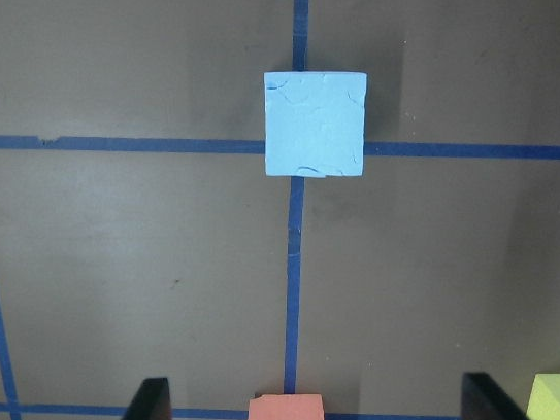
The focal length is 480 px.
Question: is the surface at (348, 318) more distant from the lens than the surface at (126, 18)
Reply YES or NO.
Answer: YES.

